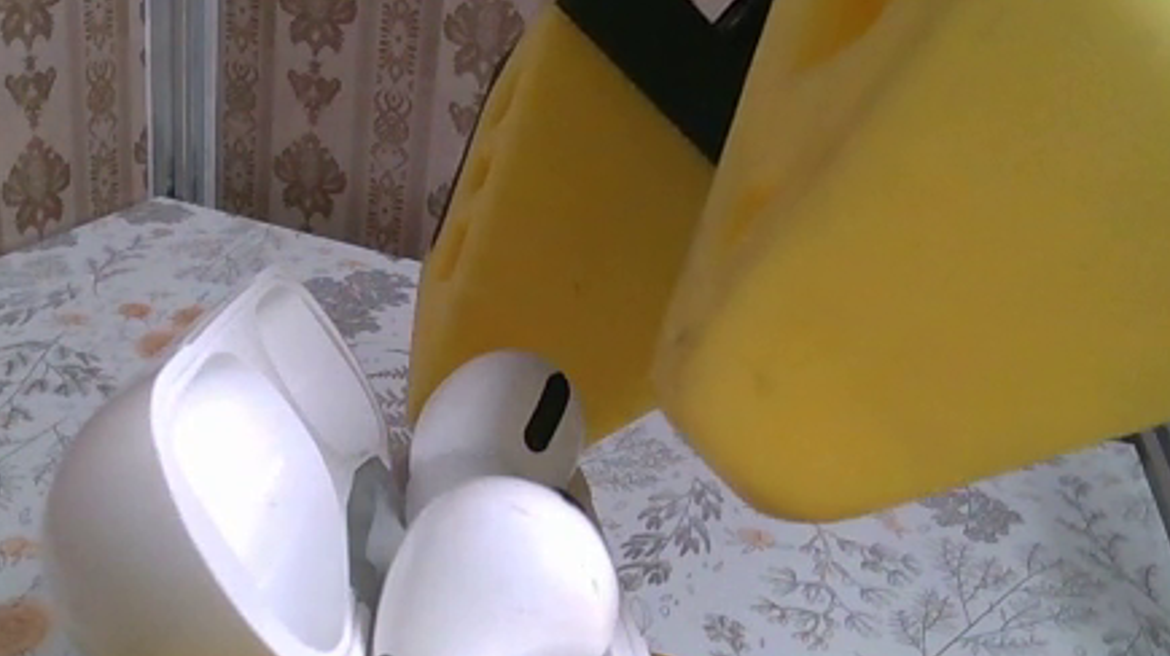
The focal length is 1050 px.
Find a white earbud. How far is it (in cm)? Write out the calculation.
Pixel: (496, 619)
Endpoints: (380, 596), (612, 642)
Size in pixels = √((612 − 380)² + (642 − 596)²) = 237 px
Real size ≈ 1.7 cm
Distance from the camera = focal length × real size ÷ size in pixels = 1050 × 1.7 ÷ 237 = 7.5 cm
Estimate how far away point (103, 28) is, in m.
0.788
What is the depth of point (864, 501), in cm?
6.3
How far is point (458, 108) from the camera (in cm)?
78.5
